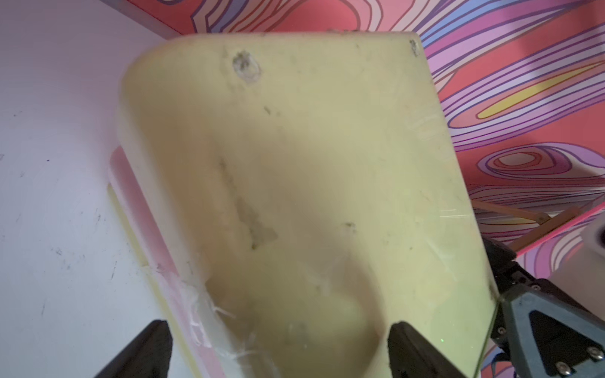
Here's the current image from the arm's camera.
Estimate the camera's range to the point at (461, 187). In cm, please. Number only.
19.0
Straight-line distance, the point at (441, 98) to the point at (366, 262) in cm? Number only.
40.7
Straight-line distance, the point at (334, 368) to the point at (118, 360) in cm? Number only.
7.0
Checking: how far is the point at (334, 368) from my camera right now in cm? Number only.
9.1
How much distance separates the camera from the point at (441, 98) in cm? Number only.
42.6
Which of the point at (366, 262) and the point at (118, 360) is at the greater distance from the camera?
point at (366, 262)
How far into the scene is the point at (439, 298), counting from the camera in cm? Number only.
14.3
